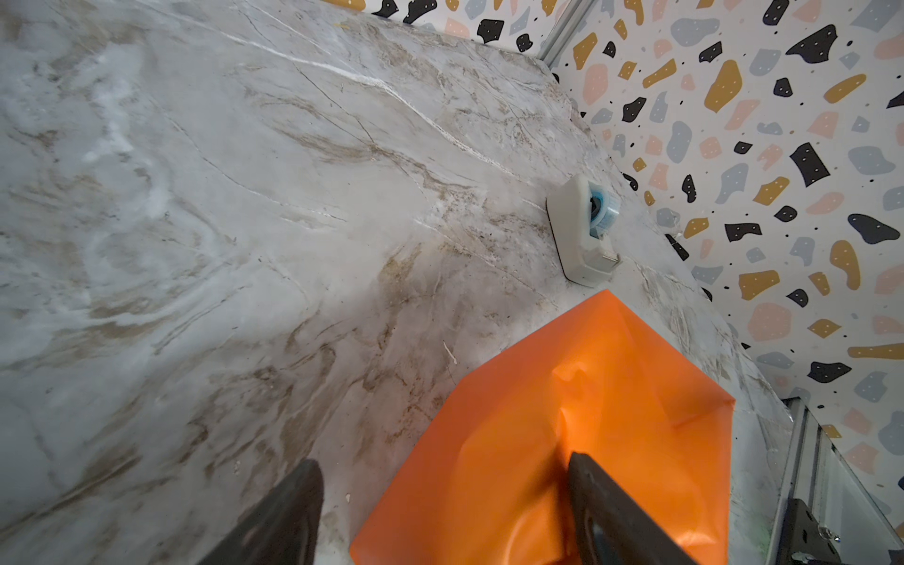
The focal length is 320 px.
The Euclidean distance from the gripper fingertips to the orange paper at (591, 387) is 6 centimetres.
